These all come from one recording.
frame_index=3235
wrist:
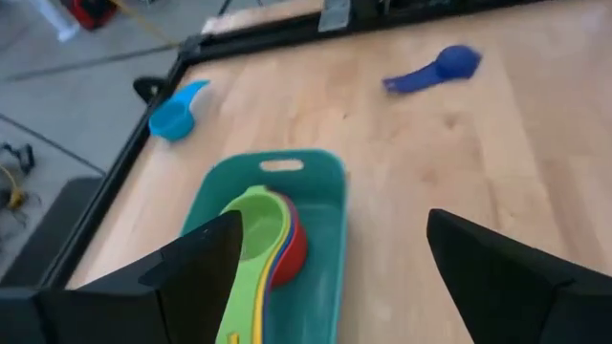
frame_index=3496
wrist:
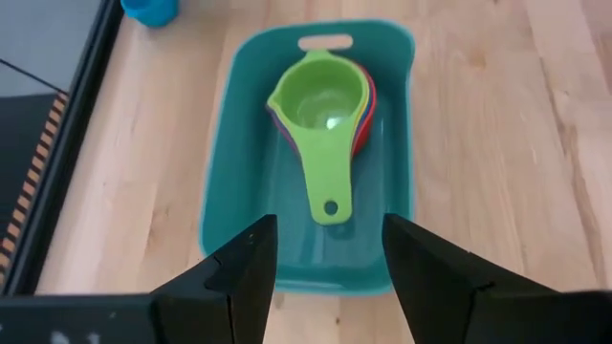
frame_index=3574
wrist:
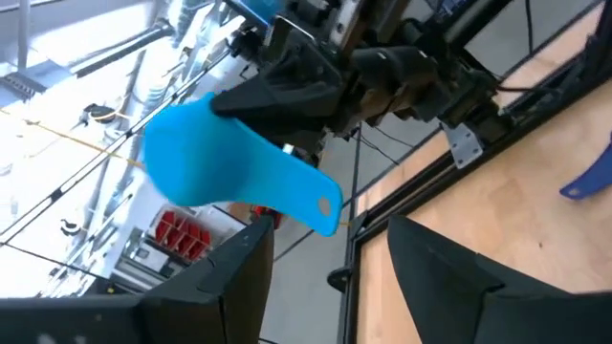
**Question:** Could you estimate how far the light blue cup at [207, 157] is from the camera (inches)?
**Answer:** Roughly 7.0in from the viewpoint.

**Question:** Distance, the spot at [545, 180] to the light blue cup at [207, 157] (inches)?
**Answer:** About 17.6in, straight-line.

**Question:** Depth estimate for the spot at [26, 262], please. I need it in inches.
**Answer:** Maybe 128.4in.

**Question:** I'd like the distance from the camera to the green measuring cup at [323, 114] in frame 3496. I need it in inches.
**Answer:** The green measuring cup at [323, 114] in frame 3496 sits about 10.5in away.

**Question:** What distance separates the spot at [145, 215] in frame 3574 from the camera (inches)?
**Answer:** Estimated at 184.9in.

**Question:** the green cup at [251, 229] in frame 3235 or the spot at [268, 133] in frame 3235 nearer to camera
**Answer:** It's the green cup at [251, 229] in frame 3235.

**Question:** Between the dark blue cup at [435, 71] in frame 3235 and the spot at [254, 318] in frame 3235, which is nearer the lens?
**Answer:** The spot at [254, 318] in frame 3235, by the look of it.

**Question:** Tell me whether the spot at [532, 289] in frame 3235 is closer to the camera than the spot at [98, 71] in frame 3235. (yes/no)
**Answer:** Yes

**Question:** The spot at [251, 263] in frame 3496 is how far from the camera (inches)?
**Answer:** Its depth is about 2.7in.

